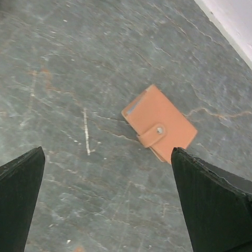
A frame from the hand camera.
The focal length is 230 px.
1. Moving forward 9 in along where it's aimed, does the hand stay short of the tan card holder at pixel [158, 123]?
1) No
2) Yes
1
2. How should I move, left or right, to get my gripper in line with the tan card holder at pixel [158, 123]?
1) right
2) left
1
